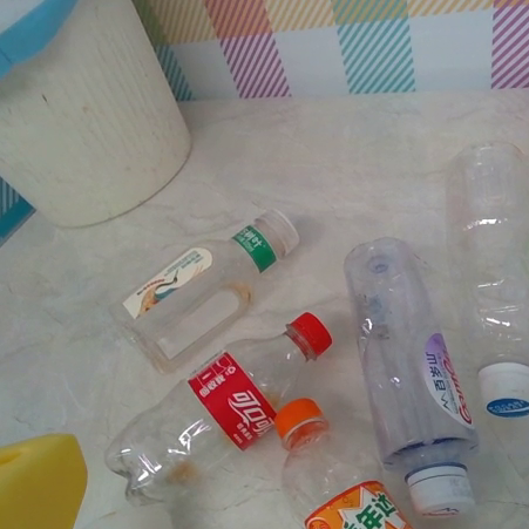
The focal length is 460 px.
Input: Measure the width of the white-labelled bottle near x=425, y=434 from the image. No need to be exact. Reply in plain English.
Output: To fit around the white-labelled bottle near x=425, y=434, the fingers should spread 5 cm.
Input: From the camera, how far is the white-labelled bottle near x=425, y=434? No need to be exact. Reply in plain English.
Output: From the viewpoint of this photo, the white-labelled bottle near x=425, y=434 is 24 cm away.
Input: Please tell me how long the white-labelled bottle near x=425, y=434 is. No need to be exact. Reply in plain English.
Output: Judging from the image, the white-labelled bottle near x=425, y=434 is about 18 cm long.
